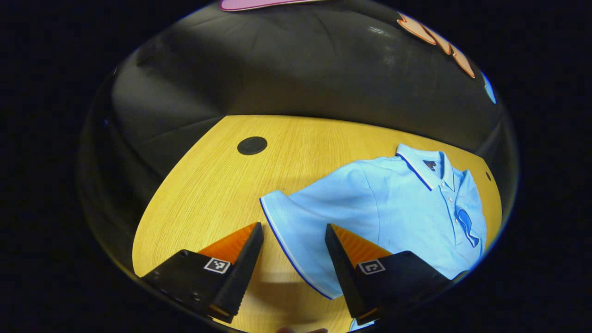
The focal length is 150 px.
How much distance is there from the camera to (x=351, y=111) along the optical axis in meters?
0.290

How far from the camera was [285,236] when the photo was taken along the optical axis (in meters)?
0.132

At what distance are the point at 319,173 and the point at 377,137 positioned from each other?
0.189 m

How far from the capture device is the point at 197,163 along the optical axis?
0.725ft

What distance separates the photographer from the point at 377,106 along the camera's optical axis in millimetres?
266

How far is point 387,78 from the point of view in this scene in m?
0.203

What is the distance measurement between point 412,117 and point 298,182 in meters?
0.336

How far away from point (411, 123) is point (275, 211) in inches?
15.25

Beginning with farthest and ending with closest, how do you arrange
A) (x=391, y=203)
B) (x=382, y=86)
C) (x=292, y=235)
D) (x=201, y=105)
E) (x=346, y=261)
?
1. (x=201, y=105)
2. (x=382, y=86)
3. (x=391, y=203)
4. (x=292, y=235)
5. (x=346, y=261)

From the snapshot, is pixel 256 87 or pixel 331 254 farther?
pixel 256 87

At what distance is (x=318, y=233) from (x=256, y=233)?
0.063 metres

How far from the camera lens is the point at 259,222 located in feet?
0.466

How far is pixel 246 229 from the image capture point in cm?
12.7

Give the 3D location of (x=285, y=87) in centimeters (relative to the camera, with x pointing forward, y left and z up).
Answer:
(26.3, 2.2, 19.5)

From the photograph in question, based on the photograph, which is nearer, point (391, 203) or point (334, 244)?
point (334, 244)

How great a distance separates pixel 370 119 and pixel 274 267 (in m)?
0.364

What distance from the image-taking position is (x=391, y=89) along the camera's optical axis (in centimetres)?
22.1

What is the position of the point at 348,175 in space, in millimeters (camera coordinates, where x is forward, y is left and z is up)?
(203, -75, -8)

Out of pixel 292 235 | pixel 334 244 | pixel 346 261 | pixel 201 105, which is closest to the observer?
pixel 346 261

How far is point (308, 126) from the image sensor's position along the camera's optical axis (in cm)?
30.8

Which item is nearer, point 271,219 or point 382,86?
point 271,219

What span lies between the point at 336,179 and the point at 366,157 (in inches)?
3.72

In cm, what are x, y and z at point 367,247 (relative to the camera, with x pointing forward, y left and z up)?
(9.2, -5.7, -6.9)
